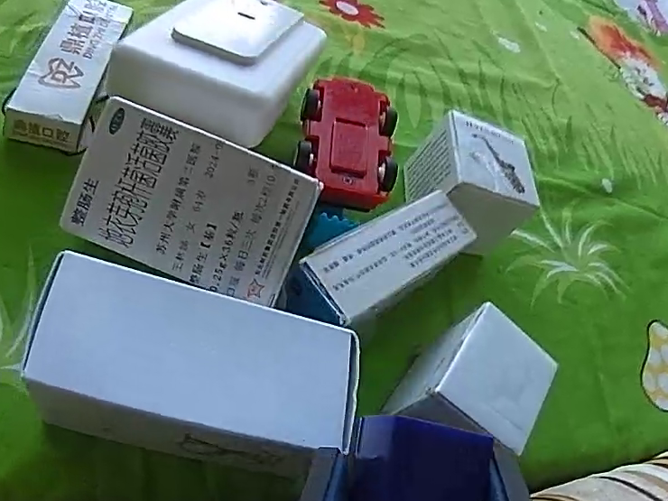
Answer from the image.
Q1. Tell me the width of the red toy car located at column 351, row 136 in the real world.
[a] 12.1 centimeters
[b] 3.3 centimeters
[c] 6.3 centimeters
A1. b

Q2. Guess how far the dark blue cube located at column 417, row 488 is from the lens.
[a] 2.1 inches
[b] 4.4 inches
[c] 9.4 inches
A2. b

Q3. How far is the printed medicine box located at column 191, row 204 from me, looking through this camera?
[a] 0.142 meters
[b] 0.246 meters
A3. a

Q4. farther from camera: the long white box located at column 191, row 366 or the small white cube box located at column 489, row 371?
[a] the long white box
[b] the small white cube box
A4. b

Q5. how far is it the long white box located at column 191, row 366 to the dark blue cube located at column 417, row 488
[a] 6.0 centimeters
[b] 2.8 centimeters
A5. a

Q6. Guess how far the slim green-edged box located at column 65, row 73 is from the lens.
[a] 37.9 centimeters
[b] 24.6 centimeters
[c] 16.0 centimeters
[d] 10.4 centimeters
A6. c

